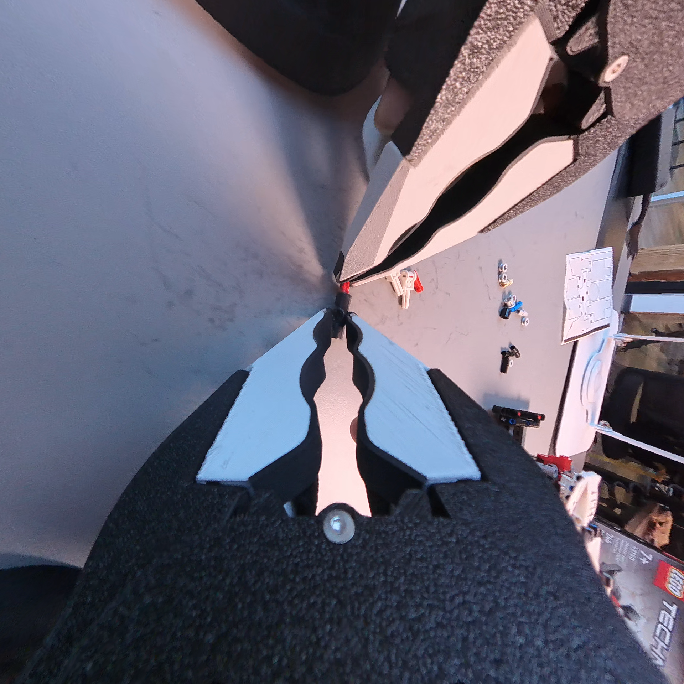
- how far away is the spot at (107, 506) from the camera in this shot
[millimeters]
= 110
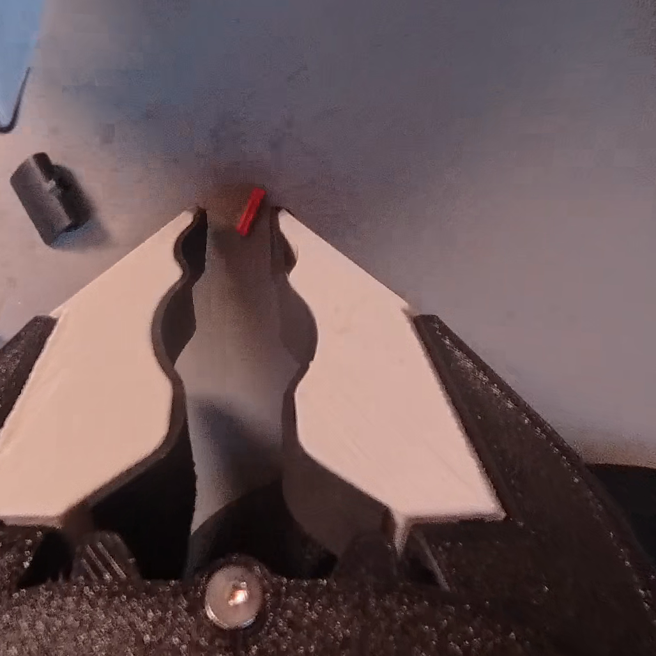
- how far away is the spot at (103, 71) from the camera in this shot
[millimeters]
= 145
